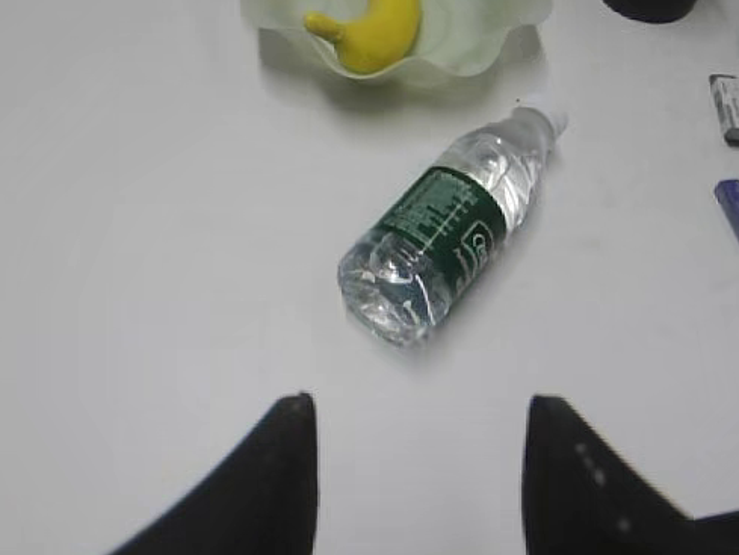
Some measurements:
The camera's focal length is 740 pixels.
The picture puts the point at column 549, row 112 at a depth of 43cm.
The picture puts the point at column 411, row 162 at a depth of 46cm.
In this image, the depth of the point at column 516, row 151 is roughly 40cm.
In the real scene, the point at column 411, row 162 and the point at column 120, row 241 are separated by 18cm, point to point.
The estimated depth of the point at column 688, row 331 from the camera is 41cm.
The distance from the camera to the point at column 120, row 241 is 42cm.
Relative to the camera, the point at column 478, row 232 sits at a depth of 38cm.
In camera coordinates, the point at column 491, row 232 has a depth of 38cm.
